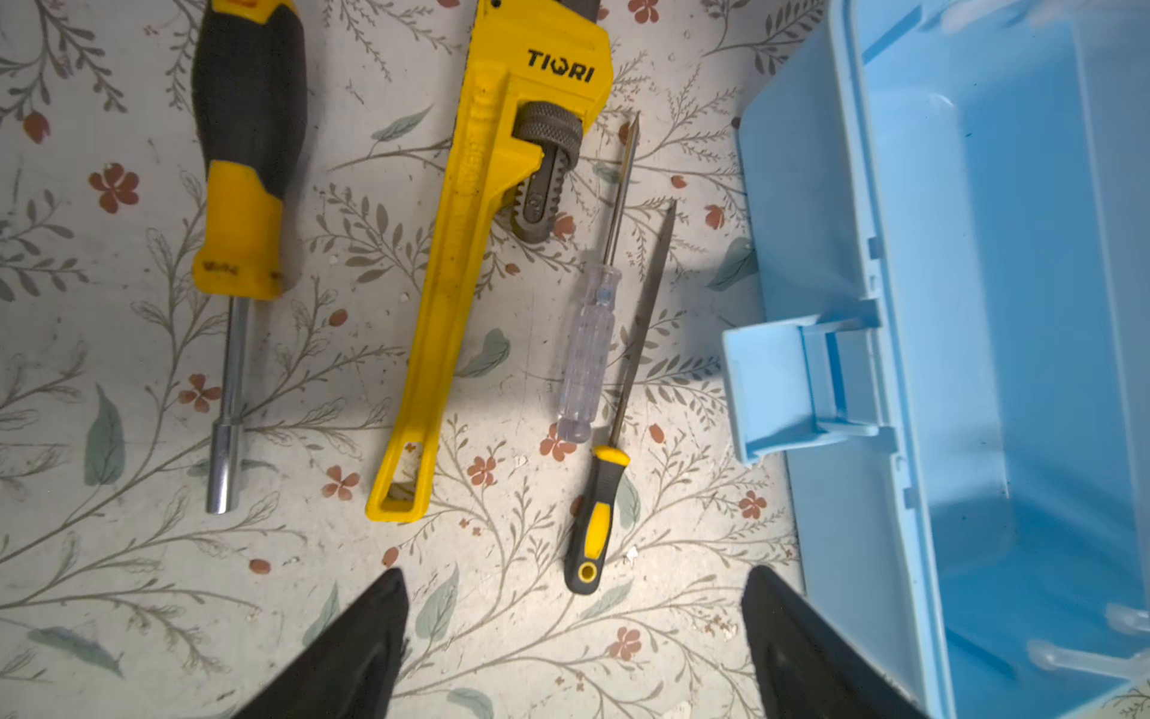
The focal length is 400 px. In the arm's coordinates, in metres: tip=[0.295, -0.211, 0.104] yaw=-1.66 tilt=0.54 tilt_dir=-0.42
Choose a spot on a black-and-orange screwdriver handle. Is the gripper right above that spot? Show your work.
Black-and-orange screwdriver handle: pixel (596, 515)
Going straight down, the gripper lands at: (533, 487)
Error right in the picture ~ 0.027 m
Error up in the picture ~ -0.010 m
Picture right, in the arm's axes = (cos(yaw), sin(yaw)) = (cos(-1.66), sin(-1.66)) = (-0.089, -0.996)
Picture up, in the arm's axes = (-sin(yaw), cos(yaw)) = (0.996, -0.089)
Move = error right * picture right + error up * picture up = 0.027 * (-0.089, -0.996) + (-0.010) * (0.996, -0.089) = (-0.012, -0.026) m
New position = tip + move = (0.295, -0.211) + (-0.012, -0.026) = (0.283, -0.237) m
Length of the move = sqrt((-0.012)**2 + (-0.026)**2) = 0.029 m
Lined up (within 0.02 m)? 0.029 >= 0.02, so no
